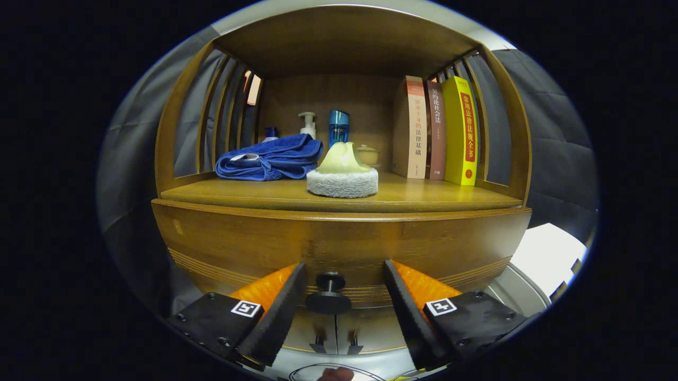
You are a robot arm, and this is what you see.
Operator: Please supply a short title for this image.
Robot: Gripper facing a wooden shelf cabinet
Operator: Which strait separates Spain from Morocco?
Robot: The Strait of Gibraltar separates Spain from Morocco.
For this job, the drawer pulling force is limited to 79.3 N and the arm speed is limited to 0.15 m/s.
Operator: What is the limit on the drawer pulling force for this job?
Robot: The drawer pulling force is limited to 79.3 N.
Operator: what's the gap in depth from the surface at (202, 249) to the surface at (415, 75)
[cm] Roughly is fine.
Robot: 25
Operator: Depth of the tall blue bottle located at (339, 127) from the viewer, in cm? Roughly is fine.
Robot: 41
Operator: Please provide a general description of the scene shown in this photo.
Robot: A wide-angle view shows a wooden cabinet with an open shelf and a drawer beneath it. The shelf holds a blue cloth, some bottles, a pale item on a fuzzy grey base, and three upright books. Two gripper fingers with orange inner parts extend into view from below.
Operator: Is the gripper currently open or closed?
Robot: The gripper is open.
